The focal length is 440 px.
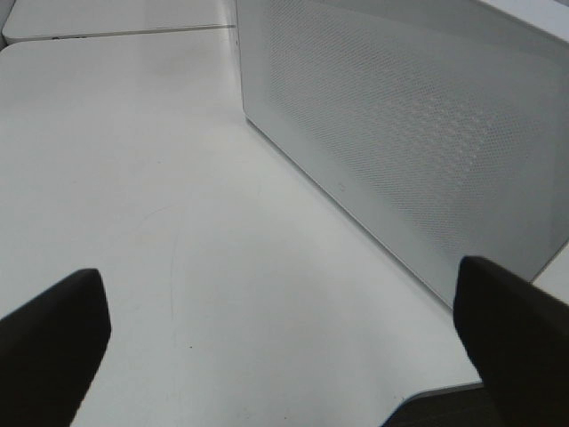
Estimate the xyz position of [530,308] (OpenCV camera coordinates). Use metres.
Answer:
(0.051, 0.023, 0.091)

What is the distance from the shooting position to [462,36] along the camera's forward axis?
0.25 meters

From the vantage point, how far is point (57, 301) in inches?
3.87

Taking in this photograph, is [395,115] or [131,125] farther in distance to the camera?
[131,125]

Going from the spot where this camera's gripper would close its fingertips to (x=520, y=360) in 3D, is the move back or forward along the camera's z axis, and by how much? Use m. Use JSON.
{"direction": "back", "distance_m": 0.026}

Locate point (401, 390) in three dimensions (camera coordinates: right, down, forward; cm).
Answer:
(9.4, 15.6, 35.1)

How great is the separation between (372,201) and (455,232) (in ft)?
0.30

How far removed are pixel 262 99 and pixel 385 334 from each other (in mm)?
273

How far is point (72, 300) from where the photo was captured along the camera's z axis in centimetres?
10.2

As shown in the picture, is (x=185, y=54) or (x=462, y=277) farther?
(x=185, y=54)

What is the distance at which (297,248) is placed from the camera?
43.3cm

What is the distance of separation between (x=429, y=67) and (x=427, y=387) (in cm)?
24.7

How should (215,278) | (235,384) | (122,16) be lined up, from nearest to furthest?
(235,384) → (215,278) → (122,16)

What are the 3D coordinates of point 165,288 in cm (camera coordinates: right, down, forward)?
(-10.7, 8.7, 40.5)

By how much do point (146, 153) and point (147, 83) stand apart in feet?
0.45

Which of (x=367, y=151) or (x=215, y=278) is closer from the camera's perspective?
(x=367, y=151)

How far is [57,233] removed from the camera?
0.44m

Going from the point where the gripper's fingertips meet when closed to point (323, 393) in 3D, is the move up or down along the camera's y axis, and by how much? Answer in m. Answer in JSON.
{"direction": "down", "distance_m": 0.126}

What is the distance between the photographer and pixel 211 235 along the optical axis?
44.3cm

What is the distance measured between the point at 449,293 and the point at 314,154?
0.18 metres

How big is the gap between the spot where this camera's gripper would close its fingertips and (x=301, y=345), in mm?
270

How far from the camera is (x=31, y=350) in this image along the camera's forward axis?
88mm

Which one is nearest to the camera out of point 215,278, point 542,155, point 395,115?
point 542,155

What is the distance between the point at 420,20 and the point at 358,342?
0.840ft

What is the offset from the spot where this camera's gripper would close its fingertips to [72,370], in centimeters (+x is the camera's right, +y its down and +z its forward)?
(-4.9, 0.9, -1.8)

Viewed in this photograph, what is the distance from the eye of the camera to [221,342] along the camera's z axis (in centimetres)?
37.3

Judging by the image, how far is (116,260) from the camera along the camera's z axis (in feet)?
1.39
